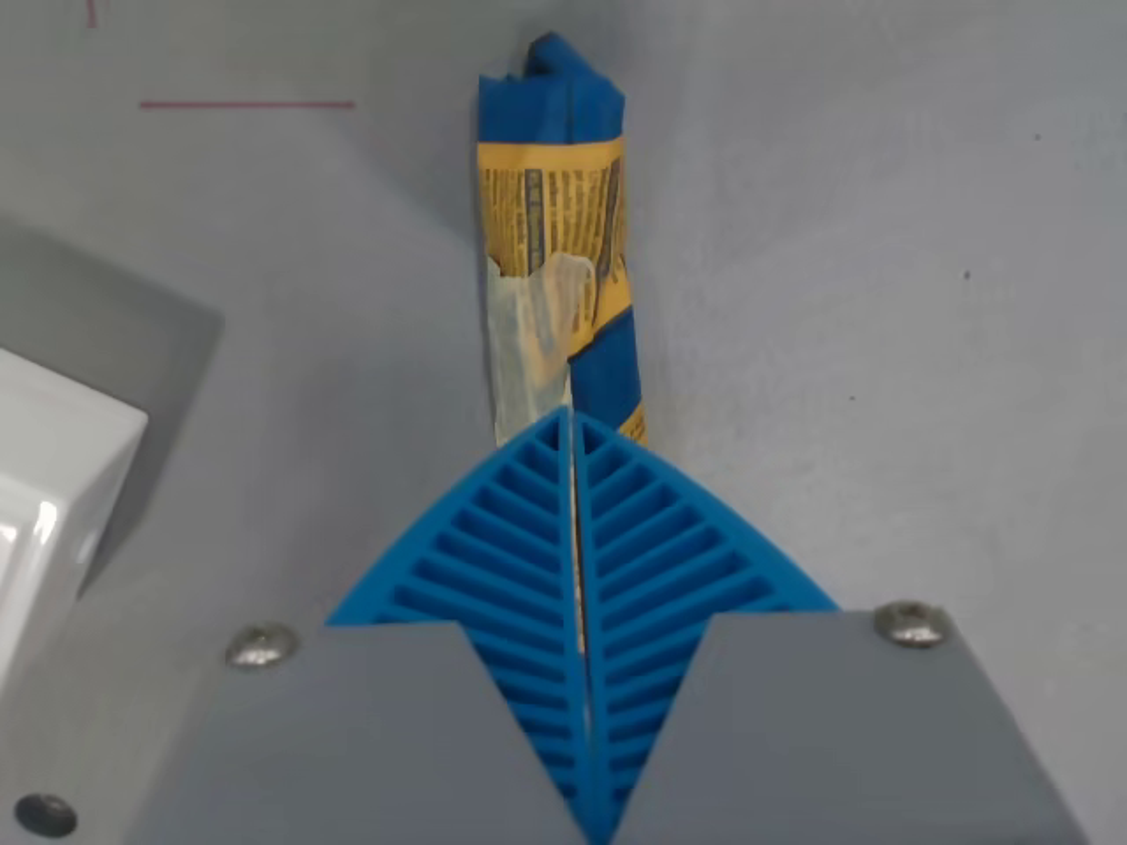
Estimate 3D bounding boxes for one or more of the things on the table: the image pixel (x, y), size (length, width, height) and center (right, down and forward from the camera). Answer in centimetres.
- blue and yellow wrapper: [552, 159]; [8.5, 2.9, 3.5]; [0.0, -3.5, 22.6] cm

